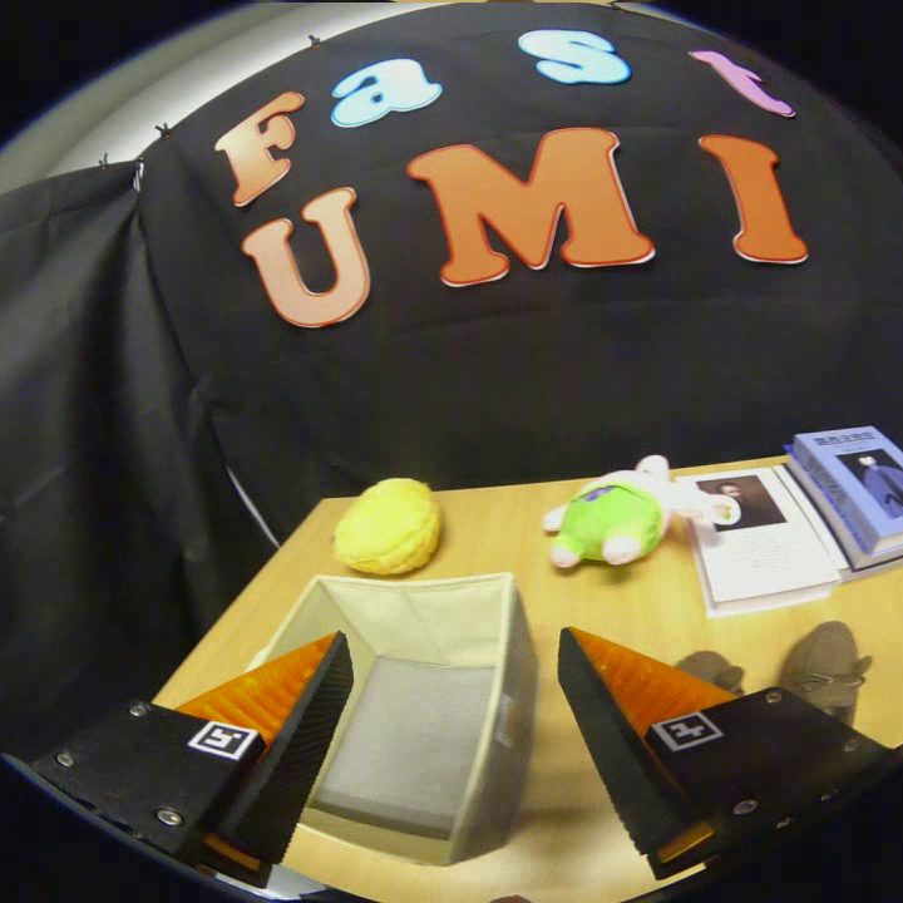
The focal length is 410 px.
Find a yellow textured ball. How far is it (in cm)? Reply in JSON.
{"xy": [386, 531], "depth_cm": 54.1}
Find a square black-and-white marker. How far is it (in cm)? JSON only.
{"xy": [225, 741], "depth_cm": 6.4}
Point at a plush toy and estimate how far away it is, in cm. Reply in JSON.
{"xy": [610, 524], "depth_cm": 41.7}
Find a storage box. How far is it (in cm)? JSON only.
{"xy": [454, 725], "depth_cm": 32.4}
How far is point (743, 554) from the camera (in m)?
0.376
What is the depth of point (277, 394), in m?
0.889
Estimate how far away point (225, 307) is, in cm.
80.7
